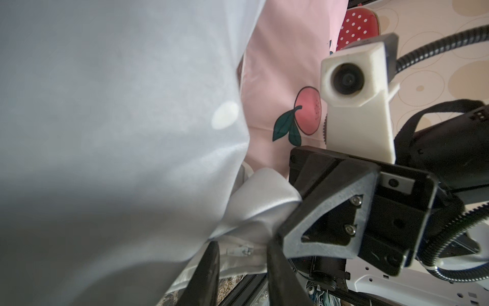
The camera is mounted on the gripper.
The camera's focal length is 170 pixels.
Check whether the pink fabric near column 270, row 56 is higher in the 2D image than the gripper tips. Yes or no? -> Yes.
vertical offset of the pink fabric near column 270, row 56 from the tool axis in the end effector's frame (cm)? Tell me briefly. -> Go 9.1 centimeters up.
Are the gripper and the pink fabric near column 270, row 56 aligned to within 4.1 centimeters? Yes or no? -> no
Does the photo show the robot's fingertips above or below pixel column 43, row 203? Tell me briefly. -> The robot's fingertips appear below pixel column 43, row 203 in the photo.
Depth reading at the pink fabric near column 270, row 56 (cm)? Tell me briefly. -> About 17.3 centimeters.
